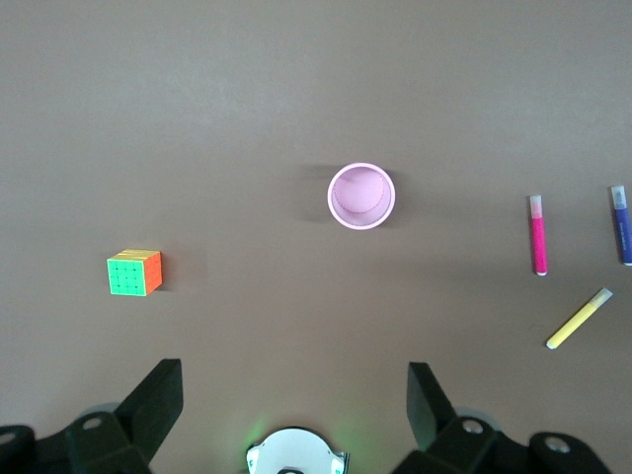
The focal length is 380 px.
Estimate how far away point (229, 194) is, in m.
0.619
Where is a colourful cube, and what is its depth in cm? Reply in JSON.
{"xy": [134, 274], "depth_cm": 60.6}
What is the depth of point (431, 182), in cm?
59.2
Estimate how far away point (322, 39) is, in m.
0.554
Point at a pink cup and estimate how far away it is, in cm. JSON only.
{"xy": [362, 196], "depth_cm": 59.6}
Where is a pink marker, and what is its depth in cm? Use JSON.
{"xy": [538, 234], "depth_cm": 59.1}
